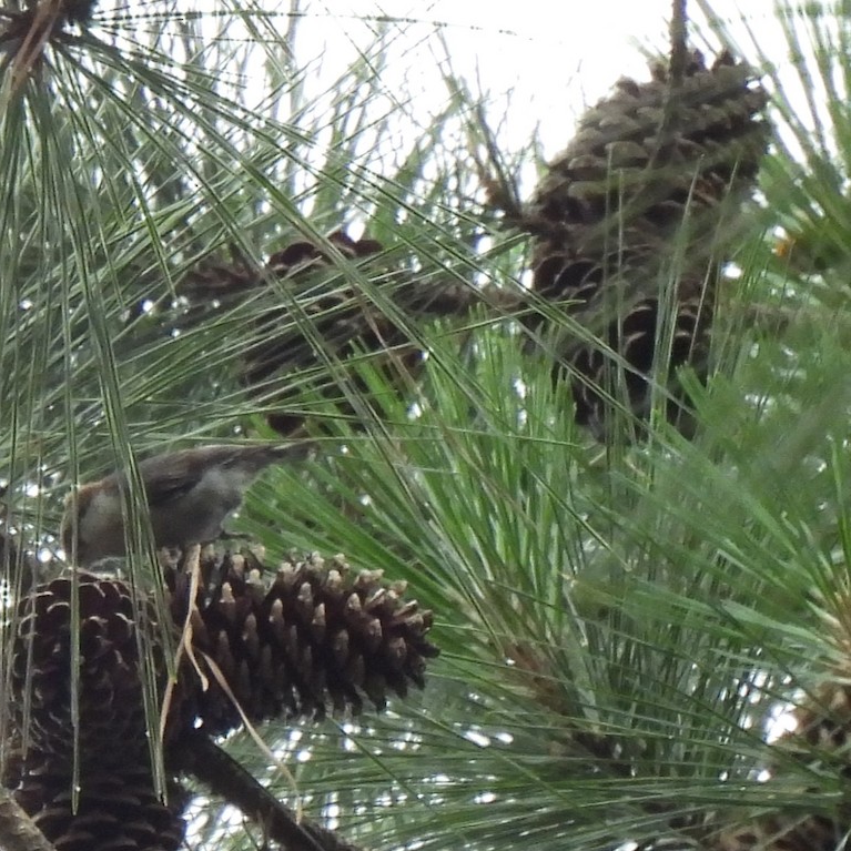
**how big is the small bird lengthwise
Round it. Don't use digits.**
ten centimetres

**Quick check: width of the small bird? Round it. Don't use digits.**
four centimetres

